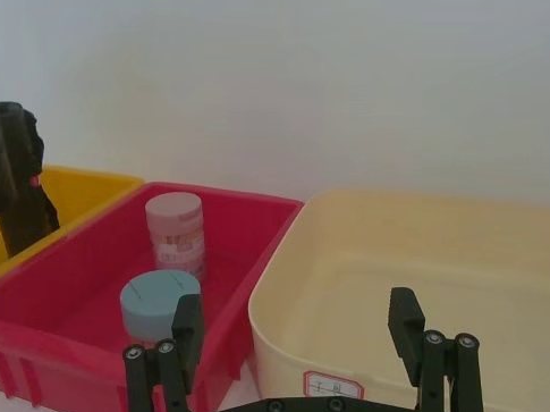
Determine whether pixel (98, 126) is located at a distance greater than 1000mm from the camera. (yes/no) no
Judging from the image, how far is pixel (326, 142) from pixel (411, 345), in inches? 14.2in
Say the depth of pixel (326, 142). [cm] 49.1cm
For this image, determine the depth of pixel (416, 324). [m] 0.155m
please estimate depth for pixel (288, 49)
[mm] 456mm
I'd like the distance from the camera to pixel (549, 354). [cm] 34.7cm
